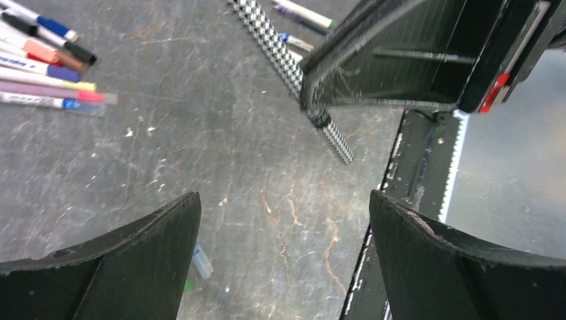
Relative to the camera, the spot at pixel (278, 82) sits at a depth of 16.8 inches.
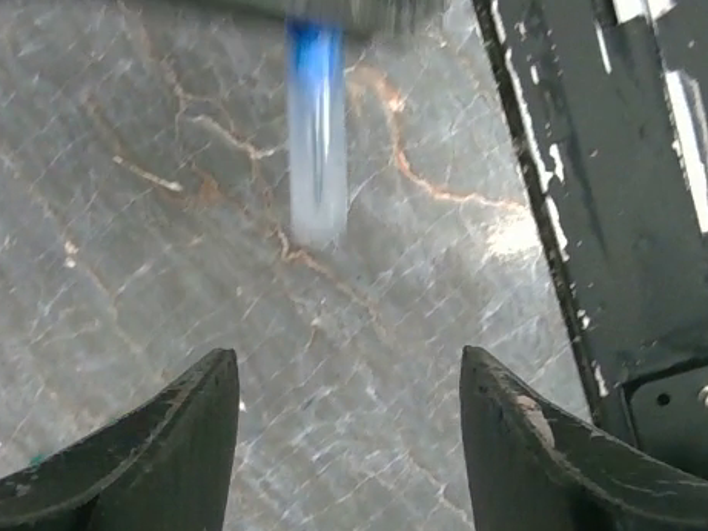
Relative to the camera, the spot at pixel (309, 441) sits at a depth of 12.9 inches.
